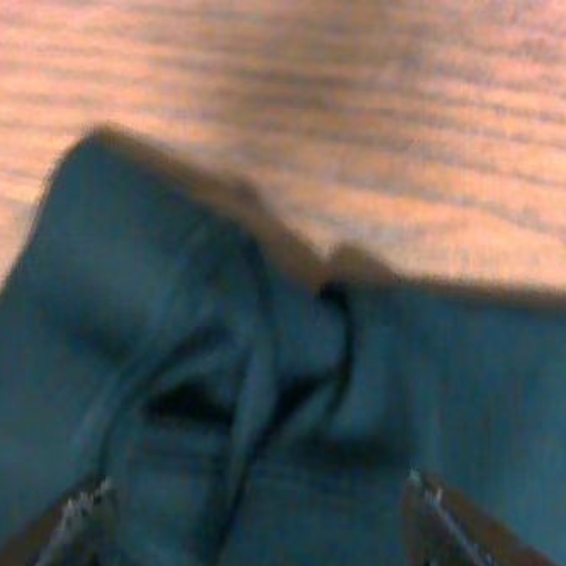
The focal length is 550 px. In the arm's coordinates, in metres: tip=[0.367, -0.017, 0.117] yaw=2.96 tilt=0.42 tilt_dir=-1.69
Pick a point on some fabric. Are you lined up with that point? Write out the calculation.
Fabric: at (254, 398)
Spot straight below the gripper: (267, 387)
Error right in the image ≈ -0.004 m
Error up in the image ≈ -0.004 m
Image right, in the arm's axes = (cos(yaw), sin(yaw)) = (cos(2.96), sin(2.96)) = (-0.984, 0.181)
Image up, in the arm's axes = (-sin(yaw), cos(yaw)) = (-0.181, -0.984)
Move = error right * image right + error up * image up = -0.004 * (-0.984, 0.181) + (-0.004) * (-0.181, -0.984) = (0.005, 0.003) m
Target = tip + move = (0.367, -0.017) + (0.005, 0.003) = (0.372, -0.014) m
Length of the move = sqrt(0.005^2 + 0.003^2) = 0.006 m
Lined up (within 0.02 m)? 0.006 < 0.02, so yes
